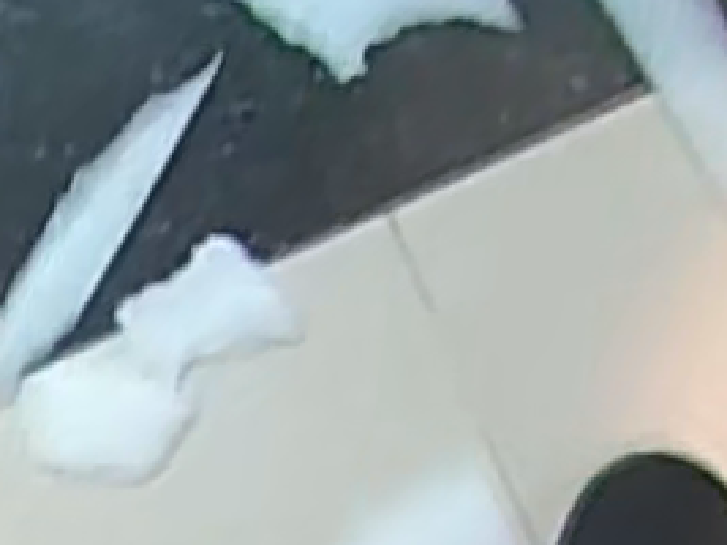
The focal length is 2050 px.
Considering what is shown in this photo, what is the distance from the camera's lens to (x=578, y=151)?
0.744 m

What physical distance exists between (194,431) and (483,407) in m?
0.106

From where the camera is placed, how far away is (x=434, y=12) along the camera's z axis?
73.2cm

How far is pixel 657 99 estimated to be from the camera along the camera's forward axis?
0.740 meters

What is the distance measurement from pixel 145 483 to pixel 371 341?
0.097 meters

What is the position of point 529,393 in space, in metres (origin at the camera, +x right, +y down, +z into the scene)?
(0.060, 0.044, 0.758)

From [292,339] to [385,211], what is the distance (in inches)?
2.25

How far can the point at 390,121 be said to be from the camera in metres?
0.739

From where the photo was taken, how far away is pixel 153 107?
72.6 centimetres

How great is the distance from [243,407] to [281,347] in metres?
0.026

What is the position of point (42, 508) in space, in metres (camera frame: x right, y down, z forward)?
(-0.116, 0.085, 0.740)

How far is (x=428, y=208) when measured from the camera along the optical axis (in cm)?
74.7

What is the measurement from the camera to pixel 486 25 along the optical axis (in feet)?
2.415

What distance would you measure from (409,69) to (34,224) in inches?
5.73

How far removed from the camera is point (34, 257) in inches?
28.71

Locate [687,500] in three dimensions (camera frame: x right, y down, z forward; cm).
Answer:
(11.8, 8.3, 76.5)

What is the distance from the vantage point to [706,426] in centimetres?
76.6

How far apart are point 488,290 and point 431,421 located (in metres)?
0.052
